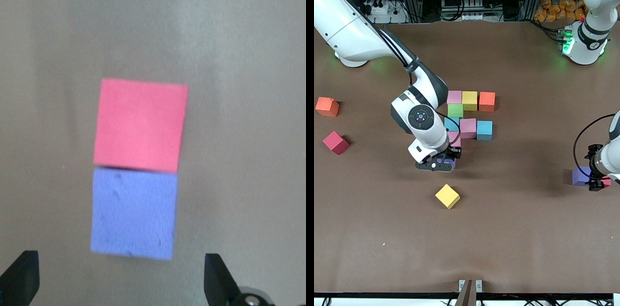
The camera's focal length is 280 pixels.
Distance of the purple block at [133, 213] from the lens, in cm? Answer in a sentence. -> It's 19.7 cm away.
The surface at [28, 116] vs the surface at [173, 218]: how much deeper into the scene is the first, in cm? Tell me briefly. -> 6.6 cm, approximately.
How far is the surface at [132, 86] away from the purple block at [133, 213], in cm? Tell me briefly. -> About 8.7 cm apart.
Has the surface at [219, 154] got more than 20 cm of space between it and the camera? (Y/N) -> Y
